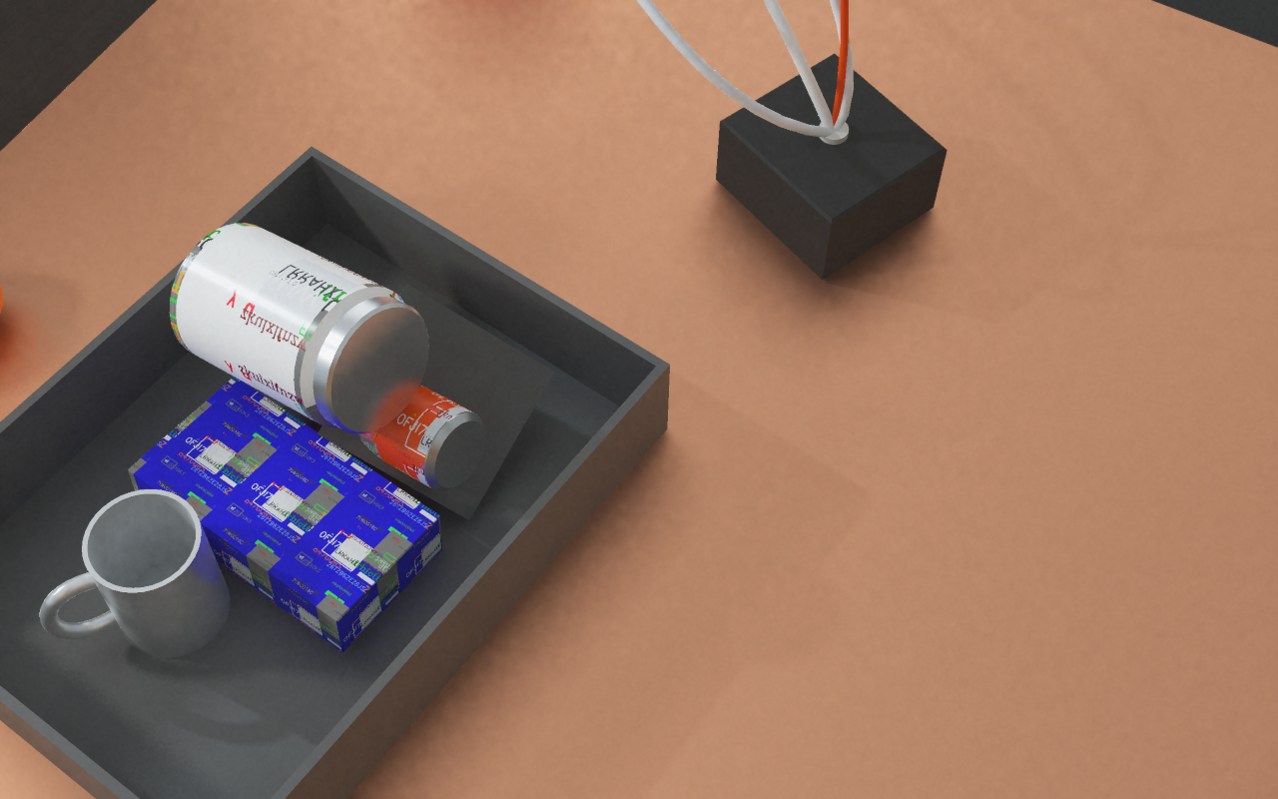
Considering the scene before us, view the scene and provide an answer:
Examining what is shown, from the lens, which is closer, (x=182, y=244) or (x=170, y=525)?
(x=170, y=525)

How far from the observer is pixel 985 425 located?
1119mm

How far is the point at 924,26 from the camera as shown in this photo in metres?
1.322

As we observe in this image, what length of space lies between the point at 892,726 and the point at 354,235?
1.647 feet

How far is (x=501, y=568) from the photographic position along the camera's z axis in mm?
991

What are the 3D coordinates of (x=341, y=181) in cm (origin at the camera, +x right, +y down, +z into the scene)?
(-20.0, -14.7, 114.3)

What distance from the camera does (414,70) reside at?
1.291 meters

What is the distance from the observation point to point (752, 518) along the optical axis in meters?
1.079

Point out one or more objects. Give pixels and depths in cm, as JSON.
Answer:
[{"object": "jar", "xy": [300, 328], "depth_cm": 97.0}, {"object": "mug", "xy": [143, 557], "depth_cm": 103.5}]

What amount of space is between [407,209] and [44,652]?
0.359 m

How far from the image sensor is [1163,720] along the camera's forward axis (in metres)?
1.006

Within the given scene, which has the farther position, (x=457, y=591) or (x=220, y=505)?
(x=220, y=505)

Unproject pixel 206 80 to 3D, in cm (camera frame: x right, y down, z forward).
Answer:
(-32.8, -24.2, 128.4)

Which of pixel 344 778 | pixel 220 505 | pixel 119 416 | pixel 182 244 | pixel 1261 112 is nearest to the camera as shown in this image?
pixel 344 778

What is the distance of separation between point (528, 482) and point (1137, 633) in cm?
39.0

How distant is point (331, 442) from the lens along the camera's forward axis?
105.9 centimetres

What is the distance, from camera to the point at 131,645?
1024 mm

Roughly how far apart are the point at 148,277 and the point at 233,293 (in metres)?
0.209
